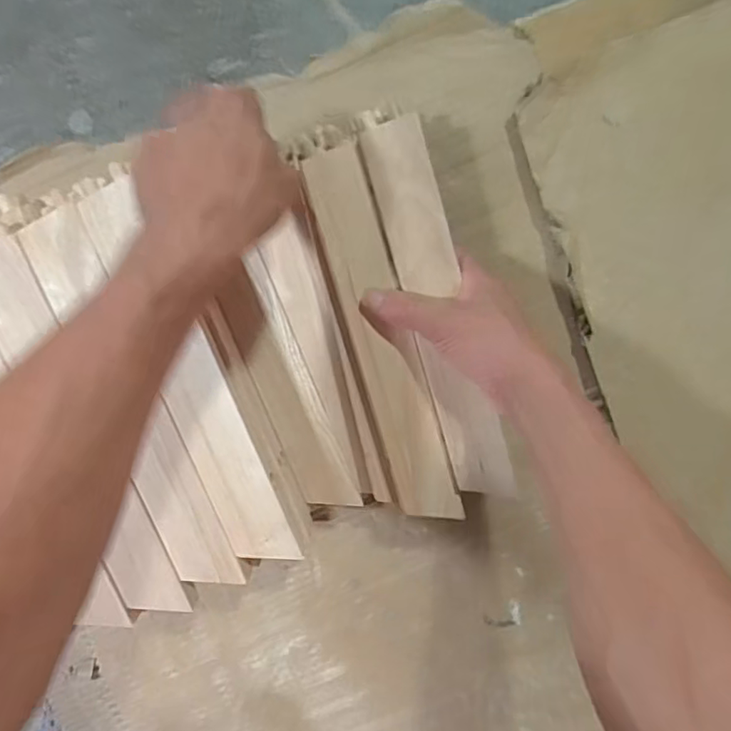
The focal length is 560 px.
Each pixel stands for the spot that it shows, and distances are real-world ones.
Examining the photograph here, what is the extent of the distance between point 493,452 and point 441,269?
0.465 feet

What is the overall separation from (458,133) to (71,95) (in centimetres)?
39.3

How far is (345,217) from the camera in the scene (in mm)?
401

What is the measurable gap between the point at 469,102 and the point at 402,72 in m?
0.060

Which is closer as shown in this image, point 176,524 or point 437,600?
point 176,524

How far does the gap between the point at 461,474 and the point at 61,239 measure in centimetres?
32.5

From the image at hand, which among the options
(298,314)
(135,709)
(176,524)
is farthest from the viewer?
(135,709)

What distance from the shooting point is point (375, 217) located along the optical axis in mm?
401

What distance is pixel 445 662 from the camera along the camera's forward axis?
0.525 meters

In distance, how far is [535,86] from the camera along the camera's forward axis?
1.453 ft

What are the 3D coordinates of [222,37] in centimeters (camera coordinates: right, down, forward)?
(-14.2, -32.6, 55.8)

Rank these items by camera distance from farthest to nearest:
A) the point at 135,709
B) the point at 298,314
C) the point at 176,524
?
the point at 135,709 → the point at 298,314 → the point at 176,524

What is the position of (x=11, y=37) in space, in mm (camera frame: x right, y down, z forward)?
(-352, -326, 556)

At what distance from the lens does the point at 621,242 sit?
0.472m

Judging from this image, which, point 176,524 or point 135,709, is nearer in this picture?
point 176,524

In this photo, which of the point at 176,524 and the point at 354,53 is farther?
the point at 354,53

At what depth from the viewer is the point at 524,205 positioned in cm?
47.2

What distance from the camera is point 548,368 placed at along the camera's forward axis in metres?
0.339

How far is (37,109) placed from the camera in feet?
1.848

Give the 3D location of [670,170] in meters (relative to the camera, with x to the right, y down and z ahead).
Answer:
(0.251, -0.161, 0.465)

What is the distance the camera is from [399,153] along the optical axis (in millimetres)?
396

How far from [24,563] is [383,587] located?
0.381m

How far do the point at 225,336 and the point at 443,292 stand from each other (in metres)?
0.164
